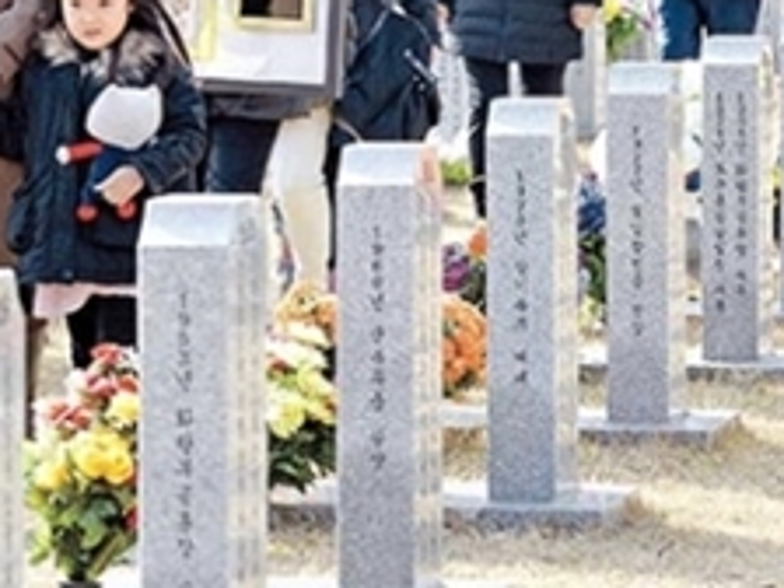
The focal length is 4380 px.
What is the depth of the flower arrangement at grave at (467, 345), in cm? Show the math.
Opposite edges: (452, 294), (452, 395)
True size ≈ 28.1 cm
Size in the image = 395 - 294 = 101 px
Depth = focal length × true size / size in the image = 4380 × 28.1 / 101 = 1218.6 cm
